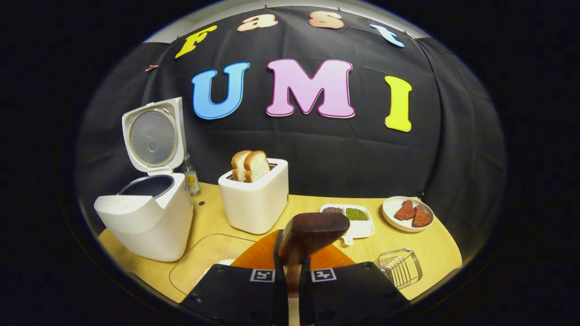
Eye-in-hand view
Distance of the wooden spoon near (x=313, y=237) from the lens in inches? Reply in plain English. Its depth is about 2.4 in.
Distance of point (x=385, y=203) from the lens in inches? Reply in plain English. Its depth is about 15.5 in.
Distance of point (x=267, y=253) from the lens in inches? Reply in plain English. Its depth is about 3.4 in.
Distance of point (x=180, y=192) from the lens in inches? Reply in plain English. Its depth is about 11.1 in.
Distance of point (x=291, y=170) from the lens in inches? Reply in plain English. Its depth is about 24.1 in.
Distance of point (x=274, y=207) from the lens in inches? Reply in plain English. Its depth is about 14.3 in.
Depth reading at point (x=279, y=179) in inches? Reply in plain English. Point (x=279, y=179) sits about 15.0 in away.
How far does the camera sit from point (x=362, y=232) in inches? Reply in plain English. It's roughly 11.9 in from the lens.
